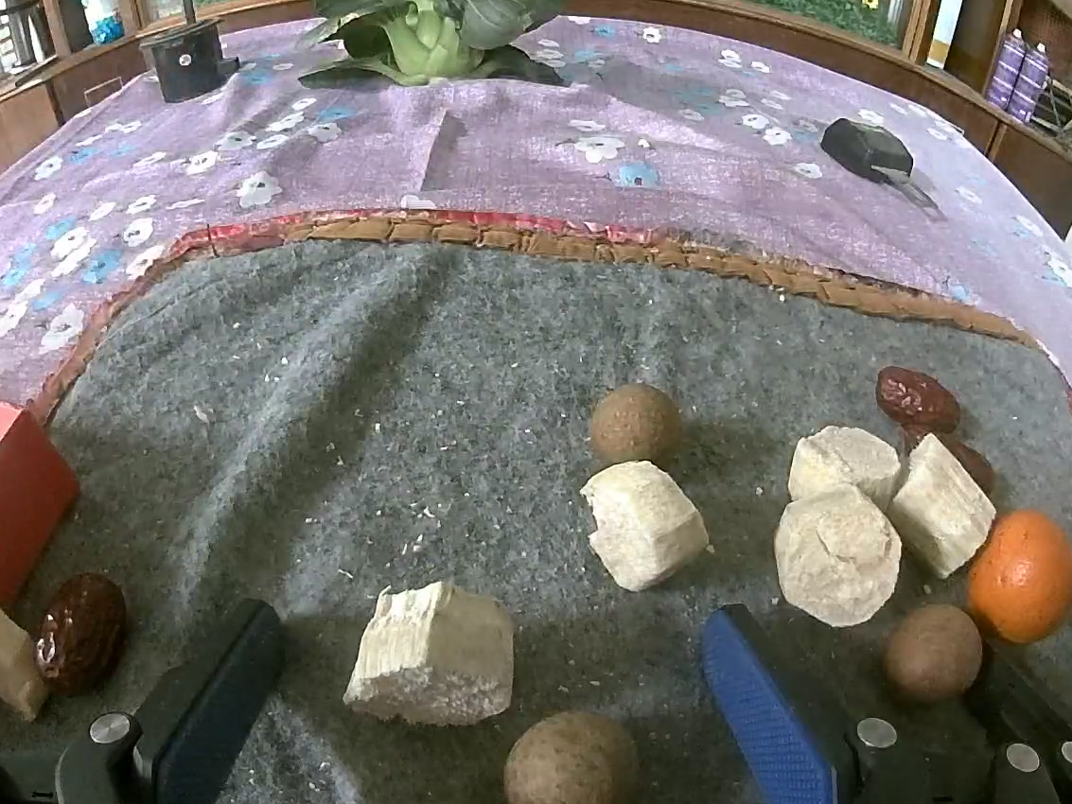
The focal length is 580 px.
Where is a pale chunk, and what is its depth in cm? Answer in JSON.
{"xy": [432, 654], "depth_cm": 8.8}
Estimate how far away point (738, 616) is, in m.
0.10
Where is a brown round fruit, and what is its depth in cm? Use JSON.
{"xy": [571, 774], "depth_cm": 8.3}
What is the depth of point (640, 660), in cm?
11.2
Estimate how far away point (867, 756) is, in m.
0.06
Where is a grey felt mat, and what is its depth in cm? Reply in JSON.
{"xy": [330, 412], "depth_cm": 14.6}
